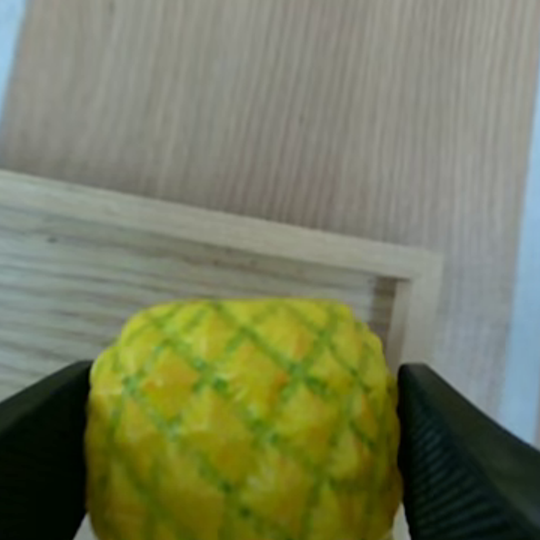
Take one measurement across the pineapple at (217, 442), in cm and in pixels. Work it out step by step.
Real size ≈ 5.5 cm
Edge pixels: (86, 443), (398, 441)
Size in pixels = √((398 - 86)² + (443 - 441)²) = 312 px
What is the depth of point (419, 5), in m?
0.175
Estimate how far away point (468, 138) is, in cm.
17.3
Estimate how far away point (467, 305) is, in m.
0.169
